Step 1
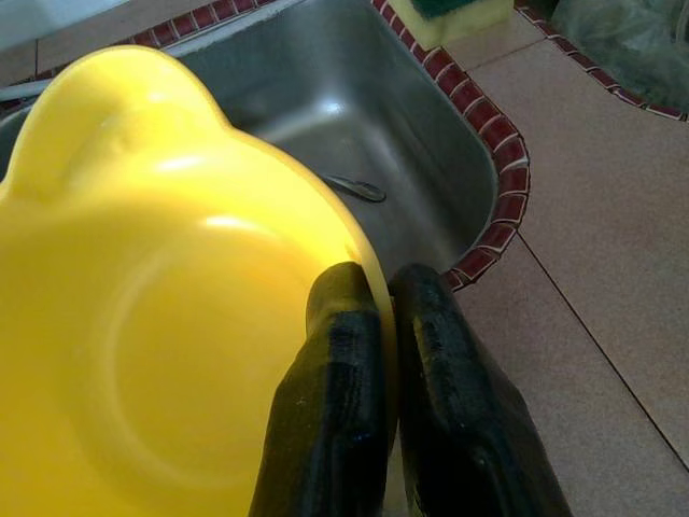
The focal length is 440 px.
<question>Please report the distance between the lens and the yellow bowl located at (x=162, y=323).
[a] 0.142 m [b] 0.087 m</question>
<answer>a</answer>
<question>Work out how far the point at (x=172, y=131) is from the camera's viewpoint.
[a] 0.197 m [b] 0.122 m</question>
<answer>b</answer>
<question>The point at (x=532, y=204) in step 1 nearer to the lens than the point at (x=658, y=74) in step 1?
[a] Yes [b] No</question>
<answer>a</answer>
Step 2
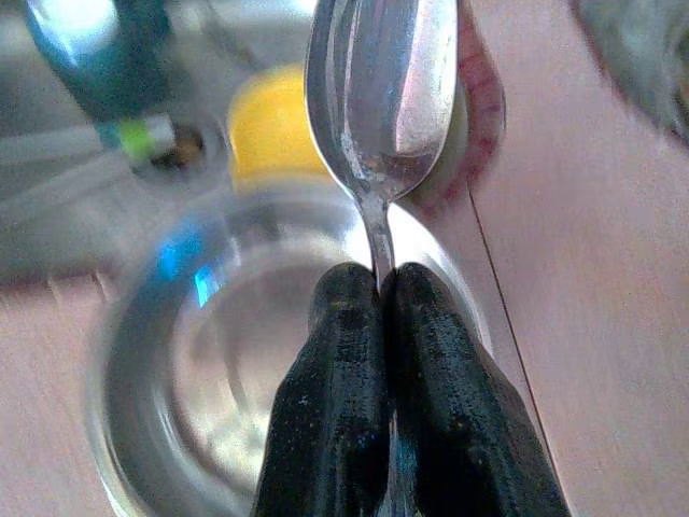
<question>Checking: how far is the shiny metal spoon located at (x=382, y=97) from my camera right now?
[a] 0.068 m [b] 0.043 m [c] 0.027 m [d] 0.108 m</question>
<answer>d</answer>
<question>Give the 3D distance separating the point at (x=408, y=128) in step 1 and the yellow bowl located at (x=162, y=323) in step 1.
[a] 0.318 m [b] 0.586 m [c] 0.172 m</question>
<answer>a</answer>
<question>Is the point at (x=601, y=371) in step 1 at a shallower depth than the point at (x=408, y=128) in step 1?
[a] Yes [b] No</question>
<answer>a</answer>
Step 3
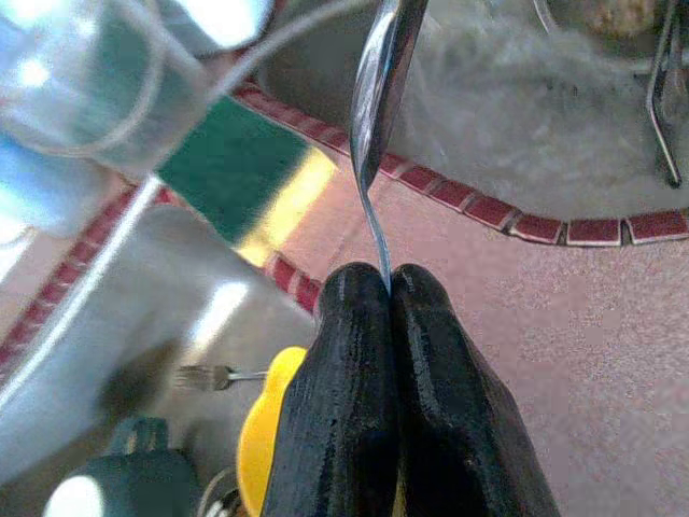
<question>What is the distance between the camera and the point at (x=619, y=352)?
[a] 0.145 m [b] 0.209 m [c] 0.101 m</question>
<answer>a</answer>
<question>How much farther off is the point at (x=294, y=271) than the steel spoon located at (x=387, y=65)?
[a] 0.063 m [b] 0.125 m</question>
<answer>b</answer>
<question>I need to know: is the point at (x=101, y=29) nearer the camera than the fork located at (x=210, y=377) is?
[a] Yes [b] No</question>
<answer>a</answer>
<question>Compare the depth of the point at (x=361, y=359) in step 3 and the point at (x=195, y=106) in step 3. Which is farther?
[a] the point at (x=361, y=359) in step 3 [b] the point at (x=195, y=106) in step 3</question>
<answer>b</answer>
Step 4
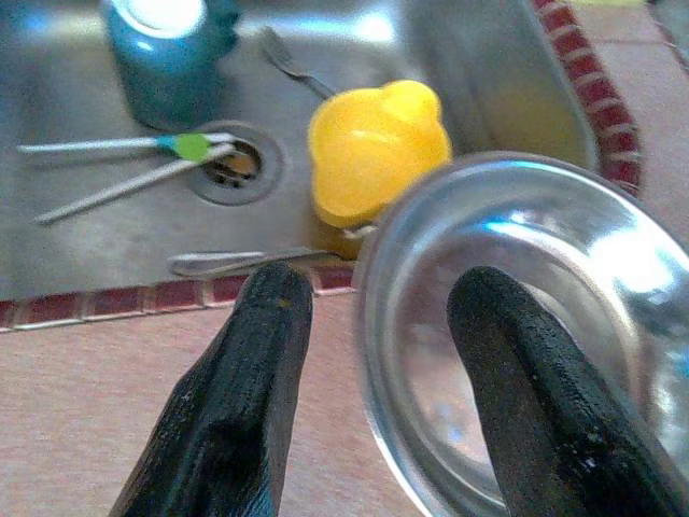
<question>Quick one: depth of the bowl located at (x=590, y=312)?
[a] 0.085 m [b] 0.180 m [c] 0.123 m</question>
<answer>b</answer>
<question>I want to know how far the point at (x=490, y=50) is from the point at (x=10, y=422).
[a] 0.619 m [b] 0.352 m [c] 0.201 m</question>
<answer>b</answer>
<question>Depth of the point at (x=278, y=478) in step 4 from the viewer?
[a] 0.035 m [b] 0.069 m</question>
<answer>b</answer>
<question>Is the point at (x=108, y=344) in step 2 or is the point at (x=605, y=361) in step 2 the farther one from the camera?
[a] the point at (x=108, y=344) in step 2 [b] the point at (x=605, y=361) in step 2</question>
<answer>b</answer>
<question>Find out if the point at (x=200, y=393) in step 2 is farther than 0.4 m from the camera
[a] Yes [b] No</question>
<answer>b</answer>
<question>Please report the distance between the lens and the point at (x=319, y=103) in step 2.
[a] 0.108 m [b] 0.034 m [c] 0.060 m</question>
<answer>a</answer>
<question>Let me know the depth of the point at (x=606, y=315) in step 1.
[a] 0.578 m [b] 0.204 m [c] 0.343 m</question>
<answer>b</answer>
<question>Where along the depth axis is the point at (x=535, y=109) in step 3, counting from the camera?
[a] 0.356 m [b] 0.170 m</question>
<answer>a</answer>
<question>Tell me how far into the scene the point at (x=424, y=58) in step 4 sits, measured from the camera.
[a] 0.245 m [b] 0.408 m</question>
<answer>b</answer>
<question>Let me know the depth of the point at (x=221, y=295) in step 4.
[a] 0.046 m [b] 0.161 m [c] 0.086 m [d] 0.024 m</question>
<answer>b</answer>
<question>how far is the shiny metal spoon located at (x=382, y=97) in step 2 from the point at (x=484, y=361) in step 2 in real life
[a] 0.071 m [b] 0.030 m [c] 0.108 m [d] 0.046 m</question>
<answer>a</answer>
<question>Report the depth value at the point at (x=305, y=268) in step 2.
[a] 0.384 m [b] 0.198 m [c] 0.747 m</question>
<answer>b</answer>
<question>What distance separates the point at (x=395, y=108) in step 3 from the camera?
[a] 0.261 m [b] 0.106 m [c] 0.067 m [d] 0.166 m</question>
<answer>b</answer>
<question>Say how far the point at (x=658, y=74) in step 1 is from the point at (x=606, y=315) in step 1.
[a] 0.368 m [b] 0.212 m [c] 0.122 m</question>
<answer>a</answer>
